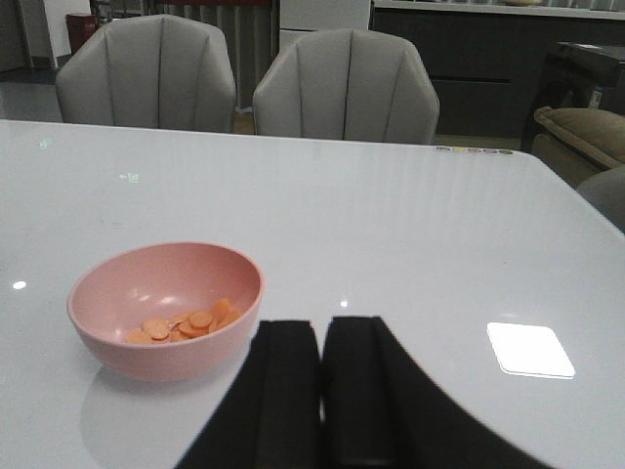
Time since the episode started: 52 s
Q1. how far is the surface at 237,300 from the spot at 181,324 in real life
Give it in meters.
A1. About 0.048 m.

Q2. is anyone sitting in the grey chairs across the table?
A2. No, they're empty

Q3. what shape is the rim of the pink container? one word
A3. Round

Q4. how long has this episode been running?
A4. It has been running for 52 s.

Q5. Which one is farther, camera-wise: the spot at 181,324 or the surface at 133,22?
A5. The surface at 133,22.

Q6. Is the distance from the camera to the surface at 122,21 greater than the distance to the surface at 556,208?
A6. Yep.

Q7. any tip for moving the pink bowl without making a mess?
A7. Keep it level so nothing spills

Q8. Is the surface at 237,300 in excess of 0.2 m from the lens?
A8. Yep.

